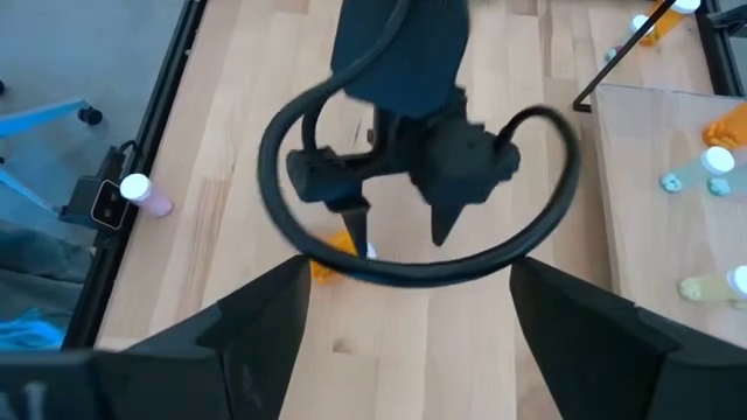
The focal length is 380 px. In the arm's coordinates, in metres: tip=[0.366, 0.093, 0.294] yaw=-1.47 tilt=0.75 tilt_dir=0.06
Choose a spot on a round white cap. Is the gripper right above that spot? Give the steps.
Round white cap: pixel (717, 159)
Spot straight below the gripper: (408, 268)
Offset right in the picture ≈ 0.324 m
Offset up in the picture ≈ 0.150 m
Picture right, in the arm's axes = (cos(yaw), sin(yaw)) = (cos(-1.47), sin(-1.47)) = (0.101, -0.995)
Picture up, in the arm's axes = (-sin(yaw), cos(yaw)) = (0.995, 0.101)
Move = offset right × picture right + offset up × picture up = 0.324 × (0.101, -0.995) + 0.150 × (0.995, 0.101) = (0.182, -0.307) m
Target = tip + move = (0.366, 0.093) + (0.182, -0.307) = (0.548, -0.214) m
Length of the move = √(0.182² + (-0.307)²) = 0.357 m
Lined up (within 0.02 m)? 0.357 ≥ 0.02, so no
